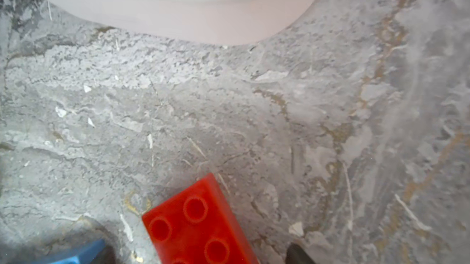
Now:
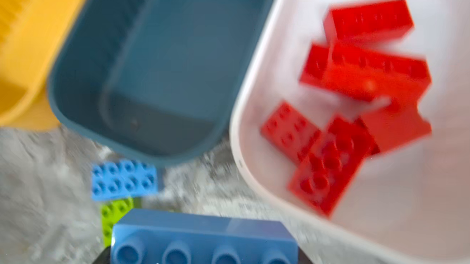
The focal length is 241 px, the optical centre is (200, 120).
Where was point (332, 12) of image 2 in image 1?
out of view
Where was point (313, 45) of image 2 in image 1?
out of view
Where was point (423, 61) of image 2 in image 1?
out of view
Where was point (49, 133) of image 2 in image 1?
out of view
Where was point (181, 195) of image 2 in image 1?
out of view
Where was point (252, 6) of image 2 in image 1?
out of view
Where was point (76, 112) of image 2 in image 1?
out of view
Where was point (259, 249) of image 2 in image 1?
moved
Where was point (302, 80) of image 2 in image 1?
out of view
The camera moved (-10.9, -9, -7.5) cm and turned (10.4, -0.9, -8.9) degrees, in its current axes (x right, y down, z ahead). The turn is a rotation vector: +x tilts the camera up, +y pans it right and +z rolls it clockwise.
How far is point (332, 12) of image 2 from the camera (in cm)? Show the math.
In image 1: out of view, so can't triangulate
Depth by eye ≈ 21.9 cm
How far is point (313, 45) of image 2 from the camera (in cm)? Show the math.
In image 1: out of view, so can't triangulate
Depth by eye ≈ 21.5 cm
